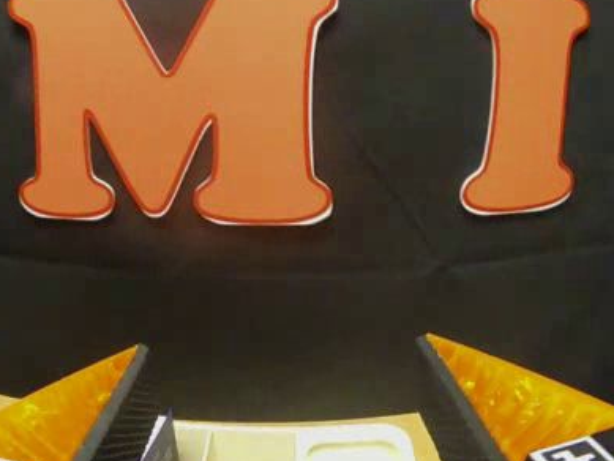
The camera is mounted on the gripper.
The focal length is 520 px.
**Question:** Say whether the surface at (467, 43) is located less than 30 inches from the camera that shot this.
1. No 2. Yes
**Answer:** 2

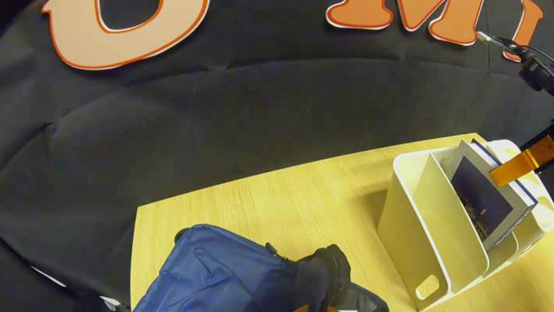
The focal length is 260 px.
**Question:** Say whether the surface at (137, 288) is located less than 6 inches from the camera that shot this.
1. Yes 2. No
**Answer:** 2

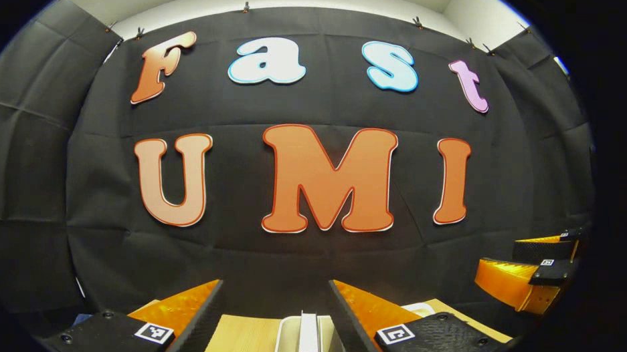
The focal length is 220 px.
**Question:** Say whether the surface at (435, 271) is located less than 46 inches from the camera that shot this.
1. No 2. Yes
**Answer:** 2

